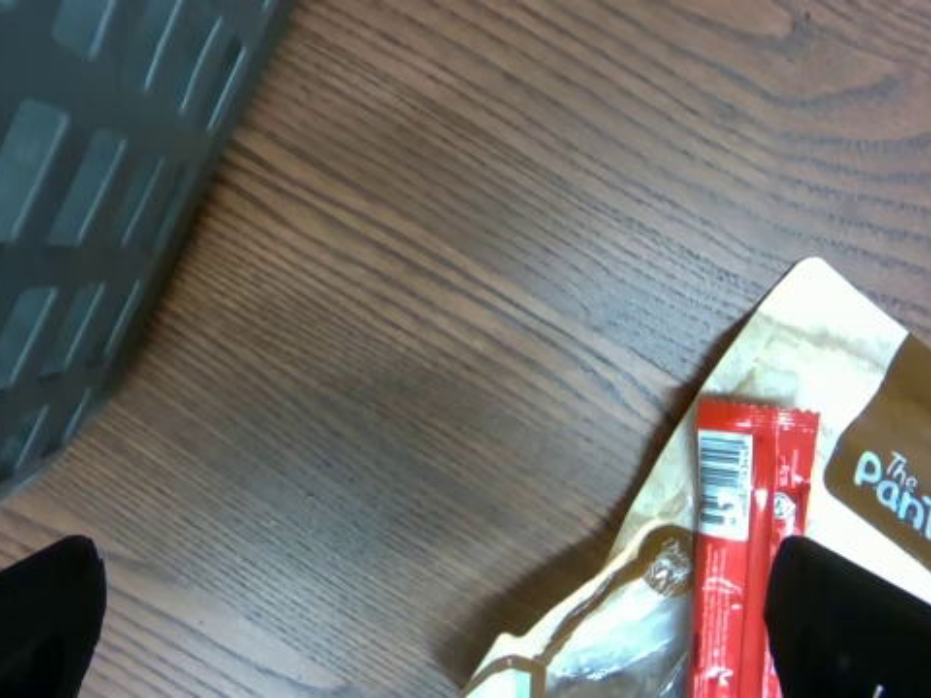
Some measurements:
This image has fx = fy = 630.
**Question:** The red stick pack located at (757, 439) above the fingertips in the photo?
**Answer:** Yes.

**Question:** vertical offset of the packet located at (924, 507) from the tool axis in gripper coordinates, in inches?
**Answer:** The up/down offset of the packet located at (924, 507) from the tool axis, in the gripper frame, is 2.3 in down.

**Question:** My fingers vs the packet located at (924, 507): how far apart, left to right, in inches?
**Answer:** 6.2 in to the right to line up with the packet located at (924, 507).

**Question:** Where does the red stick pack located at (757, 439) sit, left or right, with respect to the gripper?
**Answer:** Right, judging by the image.

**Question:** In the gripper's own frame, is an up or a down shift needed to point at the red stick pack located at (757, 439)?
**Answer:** For pointing at the red stick pack located at (757, 439), the required vertical shift in the end effector's frame is down.

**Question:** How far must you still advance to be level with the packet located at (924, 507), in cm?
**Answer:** The packet located at (924, 507) is 8.4 cm ahead.

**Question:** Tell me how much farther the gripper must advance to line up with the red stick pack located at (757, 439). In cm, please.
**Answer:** 9.1 cm in the pointing direction.

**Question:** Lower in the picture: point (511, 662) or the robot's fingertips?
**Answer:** Point (511, 662) is lower in the picture.

